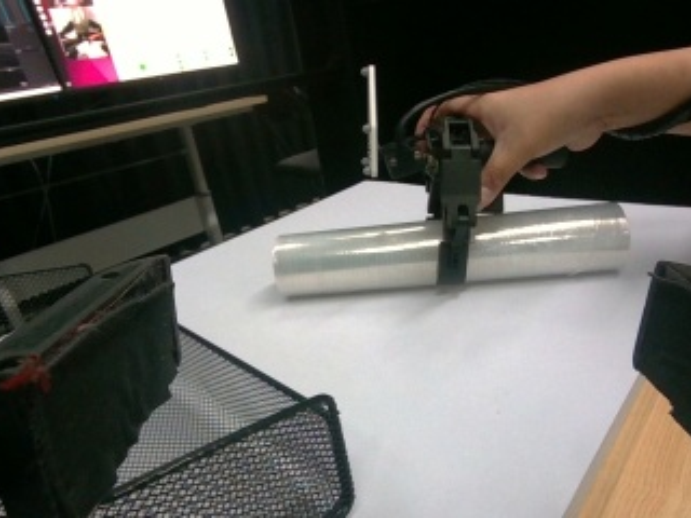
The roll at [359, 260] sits 0.41 meters from the camera.
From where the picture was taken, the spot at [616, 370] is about 0.29 meters away.
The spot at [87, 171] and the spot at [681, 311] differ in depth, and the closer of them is the spot at [681, 311].
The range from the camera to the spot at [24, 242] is 1.85 meters.
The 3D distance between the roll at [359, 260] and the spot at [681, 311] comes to 0.34 meters.
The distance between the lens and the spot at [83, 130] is 1.20 meters.
